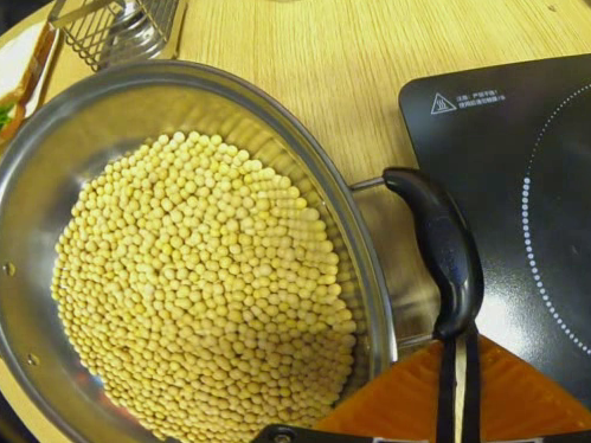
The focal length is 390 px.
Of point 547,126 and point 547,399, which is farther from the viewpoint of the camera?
point 547,126

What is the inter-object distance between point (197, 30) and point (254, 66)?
8.4cm

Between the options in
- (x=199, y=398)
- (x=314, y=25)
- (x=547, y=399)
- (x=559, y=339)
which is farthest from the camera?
(x=314, y=25)

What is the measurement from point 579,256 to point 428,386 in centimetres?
9.8

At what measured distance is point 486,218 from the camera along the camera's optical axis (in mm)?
148

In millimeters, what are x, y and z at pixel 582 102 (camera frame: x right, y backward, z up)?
(145, -145, 70)

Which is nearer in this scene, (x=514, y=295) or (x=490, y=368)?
(x=490, y=368)

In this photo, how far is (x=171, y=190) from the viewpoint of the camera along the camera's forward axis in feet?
0.742

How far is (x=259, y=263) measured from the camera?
205mm

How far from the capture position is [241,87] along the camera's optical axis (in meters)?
0.174

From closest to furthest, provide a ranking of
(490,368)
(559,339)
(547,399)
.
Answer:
(547,399)
(490,368)
(559,339)

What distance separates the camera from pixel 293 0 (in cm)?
26.5

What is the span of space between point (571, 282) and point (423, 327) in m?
0.079

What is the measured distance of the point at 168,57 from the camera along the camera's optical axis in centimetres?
25.9

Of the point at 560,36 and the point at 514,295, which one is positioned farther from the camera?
the point at 560,36

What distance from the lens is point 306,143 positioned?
0.159 meters

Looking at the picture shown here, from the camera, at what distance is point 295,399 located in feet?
0.595

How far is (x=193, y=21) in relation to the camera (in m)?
0.282

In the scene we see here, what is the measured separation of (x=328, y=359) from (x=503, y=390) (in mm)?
103

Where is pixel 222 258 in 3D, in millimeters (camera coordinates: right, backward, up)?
(-42, -210, -24)

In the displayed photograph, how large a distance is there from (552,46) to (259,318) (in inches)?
11.38

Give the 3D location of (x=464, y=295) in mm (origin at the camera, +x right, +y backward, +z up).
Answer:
(59, -127, -32)

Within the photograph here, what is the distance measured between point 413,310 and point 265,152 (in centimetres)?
12.1
